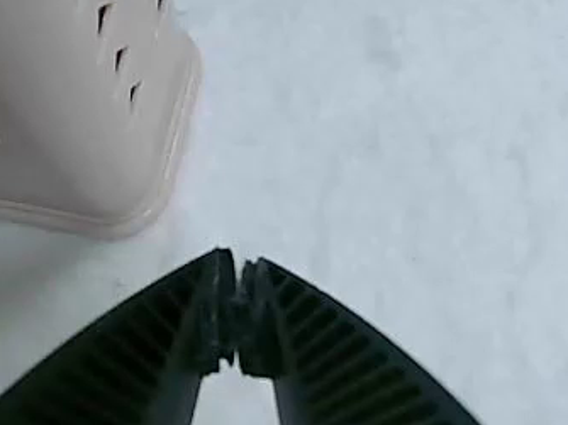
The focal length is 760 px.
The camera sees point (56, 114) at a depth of one hundred sixty-four millimetres.
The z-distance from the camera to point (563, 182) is two hundred twenty-three millimetres.
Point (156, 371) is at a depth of one hundred five millimetres.
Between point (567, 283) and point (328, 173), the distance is seventy-four millimetres.
